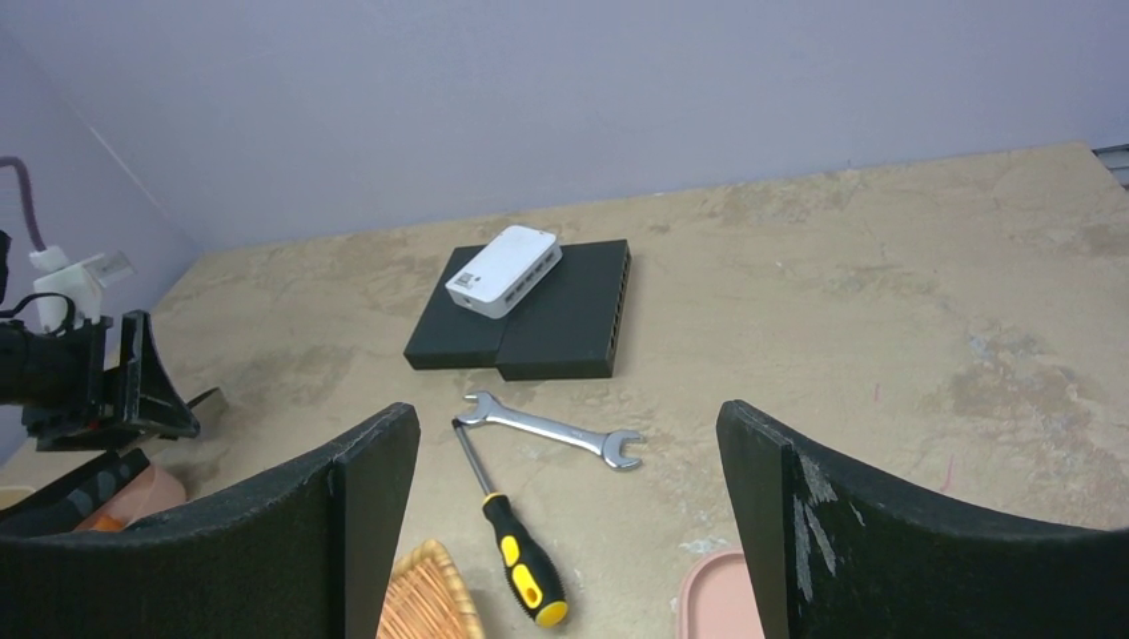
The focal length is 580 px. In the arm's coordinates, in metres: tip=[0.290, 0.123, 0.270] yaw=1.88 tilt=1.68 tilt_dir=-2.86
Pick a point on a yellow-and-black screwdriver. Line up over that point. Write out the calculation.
Yellow-and-black screwdriver: pixel (530, 573)
Where the gripper would land: below the image
Error right in the image ≈ -0.088 m
Error up in the image ≈ 0.079 m
Image right, in the arm's axes = (cos(yaw), sin(yaw)) = (cos(1.88), sin(1.88)) = (-0.304, 0.953)
Image up, in the arm's axes = (-sin(yaw), cos(yaw)) = (-0.953, -0.304)
Move = error right × image right + error up × image up = -0.088 × (-0.304, 0.953) + 0.079 × (-0.953, -0.304) = (-0.049, -0.108) m
New position = tip + move = (0.290, 0.123) + (-0.049, -0.108) = (0.241, 0.015) m
Length of the move = √((-0.049)² + (-0.108)²) = 0.119 m
Lined up before the move (within 0.02 m)? 0.119 ≥ 0.02, so no
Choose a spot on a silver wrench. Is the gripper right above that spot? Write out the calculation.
Silver wrench: pixel (598, 442)
Where the gripper would land: below the image
Error right in the image ≈ -0.047 m
Error up in the image ≈ 0.185 m
Image right, in the arm's axes = (cos(yaw), sin(yaw)) = (cos(1.88), sin(1.88)) = (-0.304, 0.953)
Image up, in the arm's axes = (-sin(yaw), cos(yaw)) = (-0.953, -0.304)
Move = error right × image right + error up × image up = -0.047 × (-0.304, 0.953) + 0.185 × (-0.953, -0.304) = (-0.162, -0.101) m
New position = tip + move = (0.290, 0.123) + (-0.162, -0.101) = (0.128, 0.022) m
Length of the move = √((-0.162)² + (-0.101)²) = 0.191 m
Lined up (within 0.02 m)? 0.191 ≥ 0.02, so no
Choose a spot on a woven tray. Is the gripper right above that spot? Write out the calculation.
Woven tray: pixel (429, 606)
Where the gripper would land: below the image
Error right in the image ≈ -0.157 m
Error up in the image ≈ 0.068 m
Image right, in the arm's axes = (cos(yaw), sin(yaw)) = (cos(1.88), sin(1.88)) = (-0.304, 0.953)
Image up, in the arm's axes = (-sin(yaw), cos(yaw)) = (-0.953, -0.304)
Move = error right × image right + error up × image up = -0.157 × (-0.304, 0.953) + 0.068 × (-0.953, -0.304) = (-0.017, -0.170) m
New position = tip + move = (0.290, 0.123) + (-0.017, -0.170) = (0.273, -0.047) m
Length of the move = √((-0.017)² + (-0.170)²) = 0.171 m
Lined up (within 0.02 m)? 0.171 ≥ 0.02, so no
